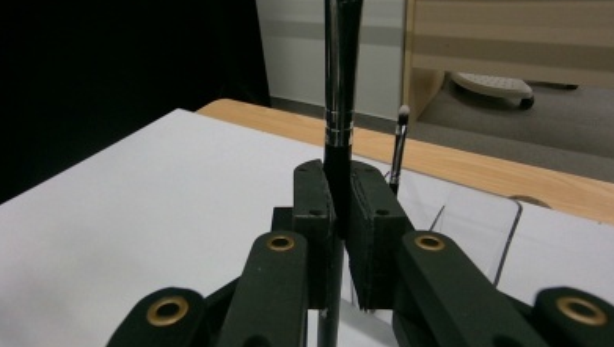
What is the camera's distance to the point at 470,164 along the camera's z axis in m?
0.43

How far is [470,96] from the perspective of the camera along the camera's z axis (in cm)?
180.8

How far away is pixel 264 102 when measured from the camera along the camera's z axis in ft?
5.74

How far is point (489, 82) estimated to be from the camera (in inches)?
64.68

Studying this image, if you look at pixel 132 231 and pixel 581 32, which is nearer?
pixel 132 231

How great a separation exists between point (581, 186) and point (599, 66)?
1002 mm

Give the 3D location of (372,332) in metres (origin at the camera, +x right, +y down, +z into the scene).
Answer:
(0.048, 0.116, 0.252)

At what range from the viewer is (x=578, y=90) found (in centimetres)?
174.2

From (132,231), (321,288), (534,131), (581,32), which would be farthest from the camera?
(534,131)

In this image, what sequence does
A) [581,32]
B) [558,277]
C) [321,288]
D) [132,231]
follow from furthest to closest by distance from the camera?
[581,32] → [132,231] → [558,277] → [321,288]

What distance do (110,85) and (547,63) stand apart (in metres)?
1.50

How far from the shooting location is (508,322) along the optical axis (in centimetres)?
4.8

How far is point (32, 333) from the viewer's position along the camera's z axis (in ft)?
0.92

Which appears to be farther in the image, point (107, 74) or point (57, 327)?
point (107, 74)

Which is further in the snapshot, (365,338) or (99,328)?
(99,328)

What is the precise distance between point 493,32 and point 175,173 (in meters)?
1.20

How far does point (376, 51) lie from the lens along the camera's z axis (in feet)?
4.61

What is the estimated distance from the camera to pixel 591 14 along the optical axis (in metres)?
1.01

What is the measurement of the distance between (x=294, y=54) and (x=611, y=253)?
4.956ft

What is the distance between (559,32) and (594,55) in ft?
0.42

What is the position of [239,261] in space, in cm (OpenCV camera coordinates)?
(-6.3, 8.2, 31.9)

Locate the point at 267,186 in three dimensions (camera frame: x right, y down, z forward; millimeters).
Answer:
(-46, 15, 405)

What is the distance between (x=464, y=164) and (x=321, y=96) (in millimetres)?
1318
